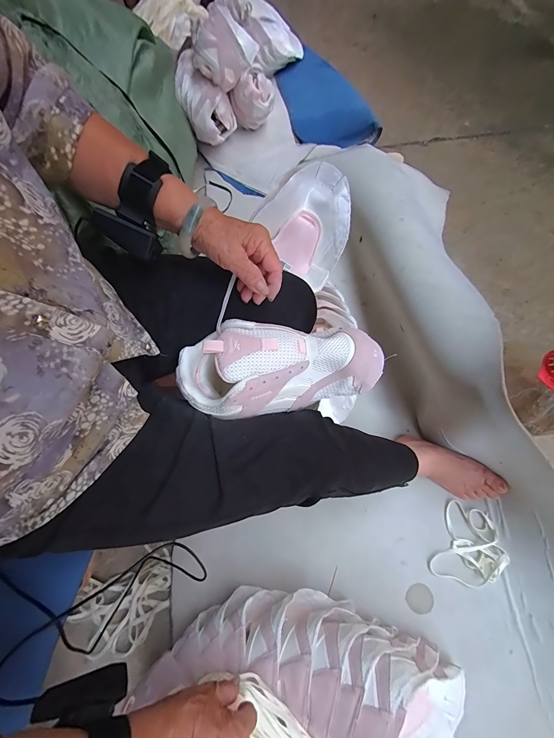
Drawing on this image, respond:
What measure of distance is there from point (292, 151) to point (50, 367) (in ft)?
3.796

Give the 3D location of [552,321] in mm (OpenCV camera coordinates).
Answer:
(739, -128, 830)

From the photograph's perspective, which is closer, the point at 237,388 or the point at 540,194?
the point at 237,388

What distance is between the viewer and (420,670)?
0.449 m

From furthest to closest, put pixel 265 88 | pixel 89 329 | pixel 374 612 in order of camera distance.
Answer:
pixel 265 88
pixel 374 612
pixel 89 329

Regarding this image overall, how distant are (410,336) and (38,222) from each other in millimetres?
640

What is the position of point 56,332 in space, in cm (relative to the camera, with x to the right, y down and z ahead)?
(-14.9, -2.5, 20.9)

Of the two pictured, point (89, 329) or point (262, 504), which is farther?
point (262, 504)

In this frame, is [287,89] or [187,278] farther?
[287,89]

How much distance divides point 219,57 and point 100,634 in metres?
1.368

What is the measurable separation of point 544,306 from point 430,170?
56.9cm

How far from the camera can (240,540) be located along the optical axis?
0.607 meters

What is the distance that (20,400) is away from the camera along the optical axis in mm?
194

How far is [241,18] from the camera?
1118 millimetres

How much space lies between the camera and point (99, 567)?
23.49 inches

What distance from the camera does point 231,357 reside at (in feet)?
1.124

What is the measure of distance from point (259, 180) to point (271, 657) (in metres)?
1.169

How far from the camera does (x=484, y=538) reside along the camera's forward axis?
1.991 ft

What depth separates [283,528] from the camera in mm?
613

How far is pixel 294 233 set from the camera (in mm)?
564

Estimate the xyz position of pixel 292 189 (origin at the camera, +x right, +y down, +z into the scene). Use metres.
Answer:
(0.025, -0.288, 0.498)

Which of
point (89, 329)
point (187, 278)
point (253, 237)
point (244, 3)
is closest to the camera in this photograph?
point (89, 329)

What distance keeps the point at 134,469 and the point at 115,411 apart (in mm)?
65
